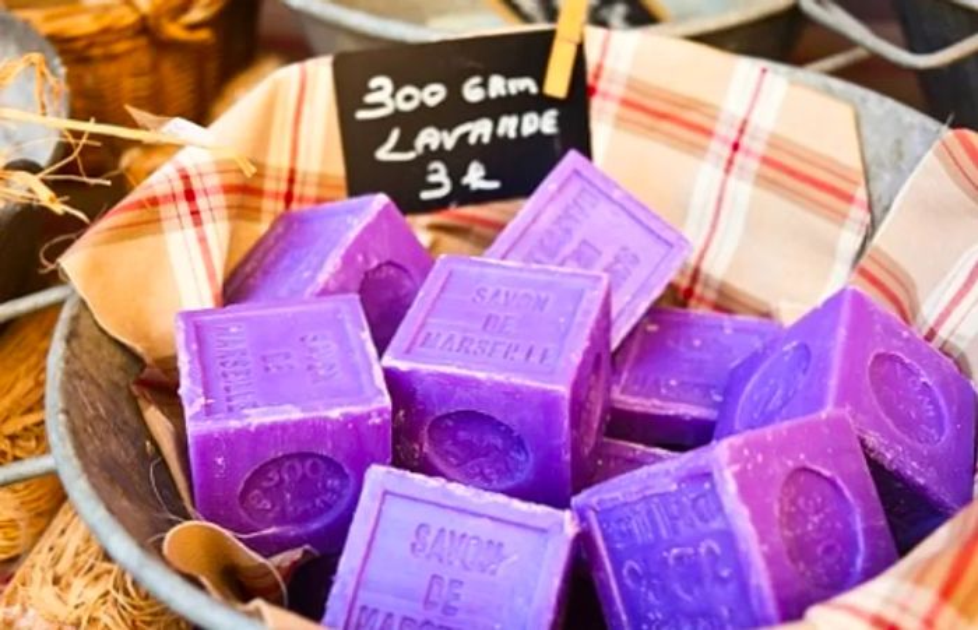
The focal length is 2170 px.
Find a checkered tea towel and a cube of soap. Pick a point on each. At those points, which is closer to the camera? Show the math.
Checkered tea towel: at (643, 136), depth ≈ 84.6 cm
Cube of soap: at (876, 401), depth ≈ 71.8 cm
Depths: 71.8 < 84.6
Closer to the camera: cube of soap
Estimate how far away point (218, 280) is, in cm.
78.9
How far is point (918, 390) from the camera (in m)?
0.737
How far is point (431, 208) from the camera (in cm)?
84.8
